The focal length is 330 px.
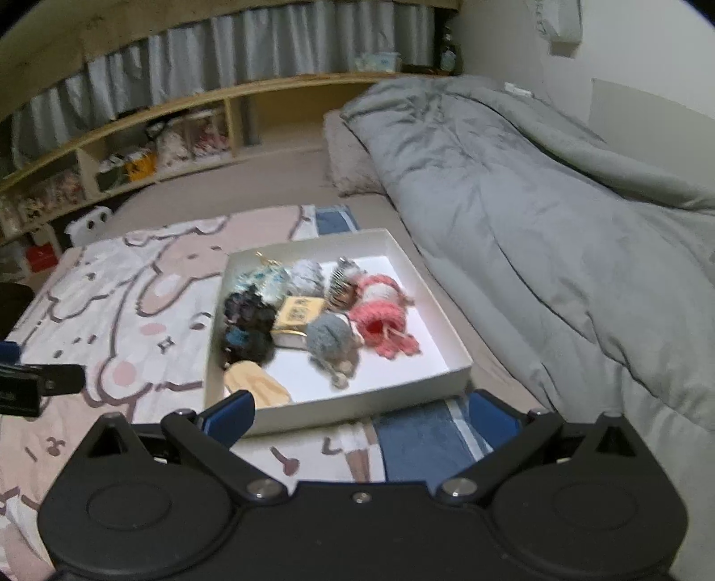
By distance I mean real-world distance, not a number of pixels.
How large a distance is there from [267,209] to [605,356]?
711mm

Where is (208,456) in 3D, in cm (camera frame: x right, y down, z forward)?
(-3.5, 3.3, 6.3)

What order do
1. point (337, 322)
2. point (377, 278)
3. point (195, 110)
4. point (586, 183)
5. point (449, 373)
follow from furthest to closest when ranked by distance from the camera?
point (195, 110), point (586, 183), point (377, 278), point (337, 322), point (449, 373)

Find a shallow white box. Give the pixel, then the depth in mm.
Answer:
[433,328], 407 mm

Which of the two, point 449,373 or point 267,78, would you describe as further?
point 267,78

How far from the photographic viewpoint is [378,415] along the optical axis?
32.6cm

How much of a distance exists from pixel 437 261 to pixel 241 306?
332 millimetres

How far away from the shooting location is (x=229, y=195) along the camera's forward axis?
0.89 meters

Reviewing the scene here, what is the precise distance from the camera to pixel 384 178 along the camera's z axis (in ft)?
2.46

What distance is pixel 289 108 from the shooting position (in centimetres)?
124.6

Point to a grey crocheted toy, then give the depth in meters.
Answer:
(330, 337), 0.348 meters

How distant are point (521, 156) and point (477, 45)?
92.5 cm

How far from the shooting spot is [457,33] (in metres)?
1.07

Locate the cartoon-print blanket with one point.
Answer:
(111, 313)

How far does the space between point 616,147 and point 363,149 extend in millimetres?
715

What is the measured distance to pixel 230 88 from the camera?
3.052 feet

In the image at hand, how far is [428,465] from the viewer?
282 mm

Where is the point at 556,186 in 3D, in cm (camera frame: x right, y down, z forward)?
(32.1, -20.7, 46.4)

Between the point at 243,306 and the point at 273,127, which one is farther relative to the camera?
the point at 273,127

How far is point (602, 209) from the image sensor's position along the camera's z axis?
399 mm

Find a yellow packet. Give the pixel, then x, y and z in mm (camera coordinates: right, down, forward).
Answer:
(299, 310), at (-83, 1, 418)

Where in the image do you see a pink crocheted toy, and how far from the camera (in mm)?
(384, 322), 381 mm

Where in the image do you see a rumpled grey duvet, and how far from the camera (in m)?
(536, 201), 0.432 m
